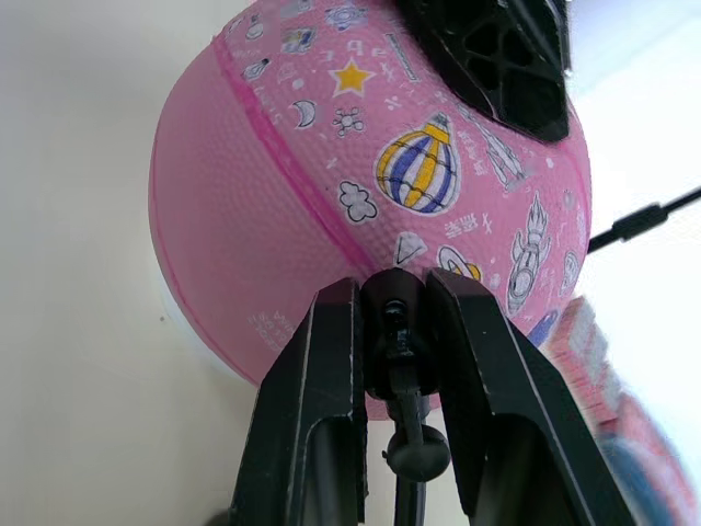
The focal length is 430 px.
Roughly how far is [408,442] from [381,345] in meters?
0.020

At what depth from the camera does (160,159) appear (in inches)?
4.99

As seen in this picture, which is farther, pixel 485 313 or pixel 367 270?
pixel 367 270

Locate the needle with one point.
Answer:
(391, 328)

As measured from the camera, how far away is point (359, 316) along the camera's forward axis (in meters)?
0.086

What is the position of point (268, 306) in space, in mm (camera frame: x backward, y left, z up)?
(-113, 22, -12)

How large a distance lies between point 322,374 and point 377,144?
0.055 meters

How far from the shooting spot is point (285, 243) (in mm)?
103

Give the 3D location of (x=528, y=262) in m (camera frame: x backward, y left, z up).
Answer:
(-0.112, -0.046, -0.001)

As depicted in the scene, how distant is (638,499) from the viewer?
0.404m

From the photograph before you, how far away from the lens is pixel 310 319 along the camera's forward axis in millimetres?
79

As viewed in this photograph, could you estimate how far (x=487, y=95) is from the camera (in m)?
0.105

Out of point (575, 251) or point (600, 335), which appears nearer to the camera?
point (575, 251)

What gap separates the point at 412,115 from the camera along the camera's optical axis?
0.101m

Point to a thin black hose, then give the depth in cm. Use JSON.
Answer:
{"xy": [410, 503], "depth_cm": 9.2}

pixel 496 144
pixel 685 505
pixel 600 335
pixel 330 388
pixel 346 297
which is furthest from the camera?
pixel 600 335

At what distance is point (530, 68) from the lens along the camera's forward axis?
101mm

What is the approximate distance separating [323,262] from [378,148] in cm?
2.9

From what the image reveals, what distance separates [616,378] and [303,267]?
0.509 m
